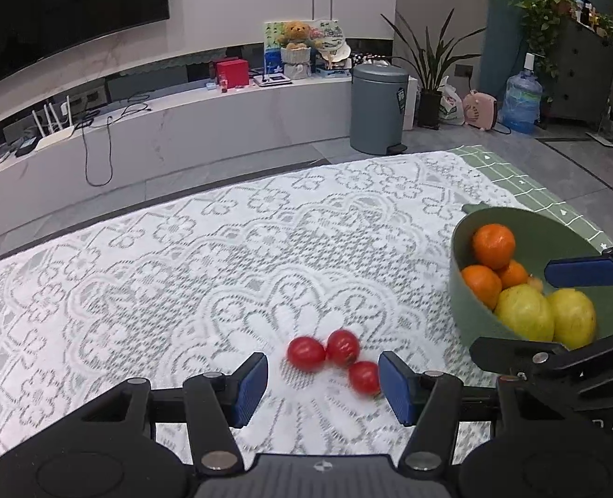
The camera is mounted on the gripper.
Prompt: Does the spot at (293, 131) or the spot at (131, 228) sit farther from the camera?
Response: The spot at (293, 131).

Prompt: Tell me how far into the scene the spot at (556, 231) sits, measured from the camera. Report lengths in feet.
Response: 1.0 ft.

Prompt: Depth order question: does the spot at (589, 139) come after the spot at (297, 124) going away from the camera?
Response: Yep.

